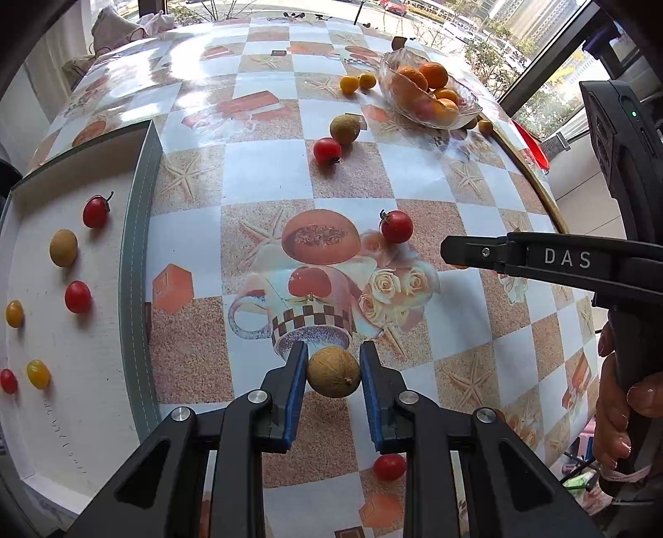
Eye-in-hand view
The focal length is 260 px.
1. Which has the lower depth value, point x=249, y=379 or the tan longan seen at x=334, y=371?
the tan longan seen at x=334, y=371
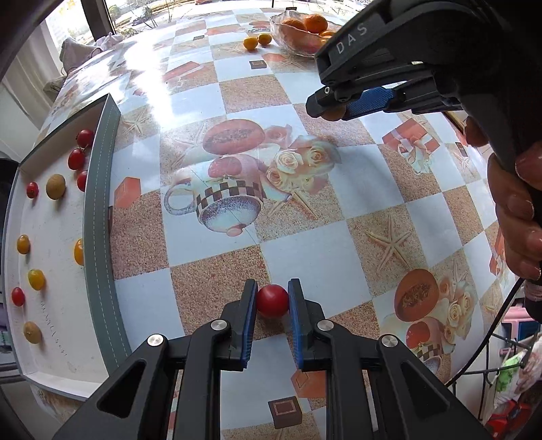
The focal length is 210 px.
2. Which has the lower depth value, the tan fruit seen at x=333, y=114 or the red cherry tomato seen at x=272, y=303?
the red cherry tomato
